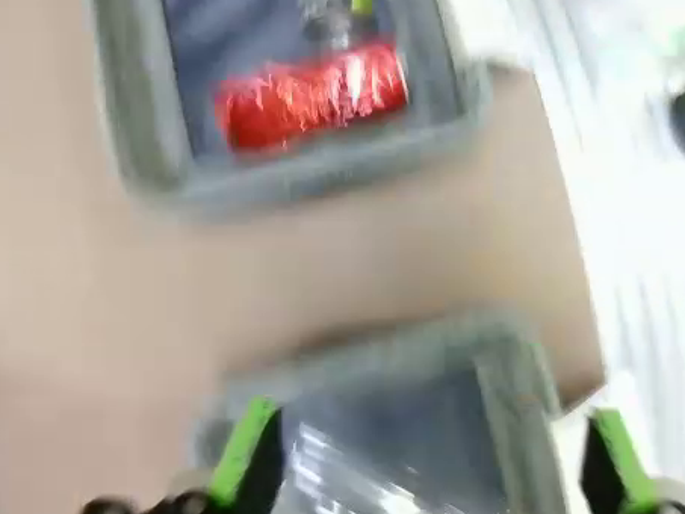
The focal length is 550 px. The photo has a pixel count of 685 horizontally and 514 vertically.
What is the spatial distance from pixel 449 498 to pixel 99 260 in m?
0.335

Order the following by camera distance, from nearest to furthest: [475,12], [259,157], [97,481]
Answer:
[475,12] < [259,157] < [97,481]

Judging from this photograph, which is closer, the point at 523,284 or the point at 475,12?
the point at 475,12

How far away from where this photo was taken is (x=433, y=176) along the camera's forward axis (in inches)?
15.30

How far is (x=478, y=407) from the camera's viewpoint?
391 mm

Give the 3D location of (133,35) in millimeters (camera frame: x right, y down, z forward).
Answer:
(-159, -166, 370)

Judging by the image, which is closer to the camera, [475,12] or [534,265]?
[475,12]

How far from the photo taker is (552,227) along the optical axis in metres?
0.384

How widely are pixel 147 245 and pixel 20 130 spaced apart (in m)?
0.166

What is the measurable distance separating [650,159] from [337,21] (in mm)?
359

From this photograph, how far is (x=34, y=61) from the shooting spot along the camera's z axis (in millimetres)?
412

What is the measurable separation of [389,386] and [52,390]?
11.36 inches

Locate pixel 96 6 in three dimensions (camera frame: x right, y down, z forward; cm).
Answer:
(-16.0, -15.9, 30.2)

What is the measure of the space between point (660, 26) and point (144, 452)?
0.616 m

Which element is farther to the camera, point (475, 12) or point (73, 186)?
point (73, 186)

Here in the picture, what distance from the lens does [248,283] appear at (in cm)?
40.2

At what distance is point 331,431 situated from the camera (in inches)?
15.78

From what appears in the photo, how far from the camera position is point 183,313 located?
1.336 ft

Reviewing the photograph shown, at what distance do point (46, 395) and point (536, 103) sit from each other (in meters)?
0.466

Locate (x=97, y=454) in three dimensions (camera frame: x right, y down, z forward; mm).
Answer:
(-214, 165, 419)

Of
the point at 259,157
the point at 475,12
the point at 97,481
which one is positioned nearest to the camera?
the point at 475,12

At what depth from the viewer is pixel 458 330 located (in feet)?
0.996

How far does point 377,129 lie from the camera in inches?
14.81
